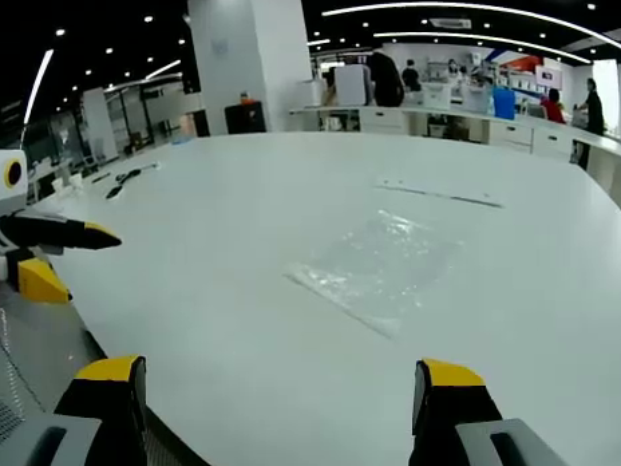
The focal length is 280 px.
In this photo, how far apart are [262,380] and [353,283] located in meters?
0.162

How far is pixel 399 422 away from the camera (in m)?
0.181

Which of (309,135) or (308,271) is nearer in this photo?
(308,271)

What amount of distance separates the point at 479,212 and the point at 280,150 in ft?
2.404

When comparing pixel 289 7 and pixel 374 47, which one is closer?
pixel 289 7

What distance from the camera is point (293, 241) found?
0.436 meters

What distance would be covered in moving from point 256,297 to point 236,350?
3.15 inches

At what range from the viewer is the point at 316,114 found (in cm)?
308.6

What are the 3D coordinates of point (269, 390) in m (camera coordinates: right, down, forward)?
(-0.032, 0.138, 0.219)

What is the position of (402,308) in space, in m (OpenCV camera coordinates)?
(0.102, 0.083, 0.293)

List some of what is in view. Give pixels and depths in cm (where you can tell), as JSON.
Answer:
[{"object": "table", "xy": [224, 230], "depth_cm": 48.7}, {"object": "mesh chair seat", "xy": [10, 371]}]

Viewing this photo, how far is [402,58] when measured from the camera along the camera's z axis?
5.561 meters

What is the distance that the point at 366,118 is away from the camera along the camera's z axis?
2.337m

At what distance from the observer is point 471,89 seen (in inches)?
79.10

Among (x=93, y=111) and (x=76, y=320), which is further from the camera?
(x=93, y=111)

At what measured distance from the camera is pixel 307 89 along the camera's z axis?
8.452 ft

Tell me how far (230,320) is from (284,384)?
0.106 metres

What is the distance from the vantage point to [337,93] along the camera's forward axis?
2.448 metres
